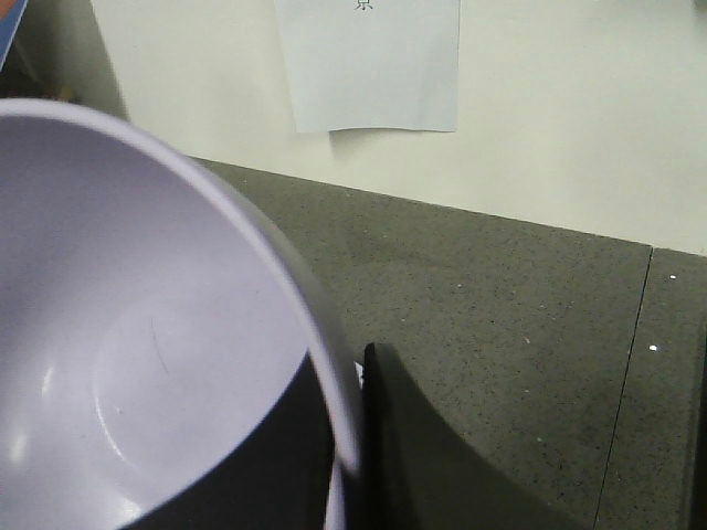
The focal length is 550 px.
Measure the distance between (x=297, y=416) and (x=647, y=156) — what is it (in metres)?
0.604

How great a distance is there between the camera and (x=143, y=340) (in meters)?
0.153

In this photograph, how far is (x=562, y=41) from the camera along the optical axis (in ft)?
1.823

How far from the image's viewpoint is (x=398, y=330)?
23.01 inches

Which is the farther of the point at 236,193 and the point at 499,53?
the point at 499,53

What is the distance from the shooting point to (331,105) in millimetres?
684

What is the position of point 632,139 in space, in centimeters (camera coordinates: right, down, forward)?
(29.4, -11.4, 57.9)

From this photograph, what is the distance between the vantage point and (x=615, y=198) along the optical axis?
2.050 feet

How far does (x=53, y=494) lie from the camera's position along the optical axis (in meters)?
0.147

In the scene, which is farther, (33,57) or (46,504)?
(33,57)

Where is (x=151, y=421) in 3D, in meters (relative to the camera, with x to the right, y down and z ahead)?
(-0.056, 0.049, 0.153)

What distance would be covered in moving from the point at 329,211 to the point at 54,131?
0.663m

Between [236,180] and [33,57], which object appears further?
[33,57]

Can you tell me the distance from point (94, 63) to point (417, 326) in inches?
29.11

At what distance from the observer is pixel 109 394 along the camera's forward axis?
0.155 metres

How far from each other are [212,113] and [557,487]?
705 millimetres

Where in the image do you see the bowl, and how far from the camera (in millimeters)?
(133, 363), 154 millimeters

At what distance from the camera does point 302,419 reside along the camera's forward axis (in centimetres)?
8.4

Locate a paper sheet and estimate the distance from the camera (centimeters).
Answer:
(370, 62), 64.1 centimeters
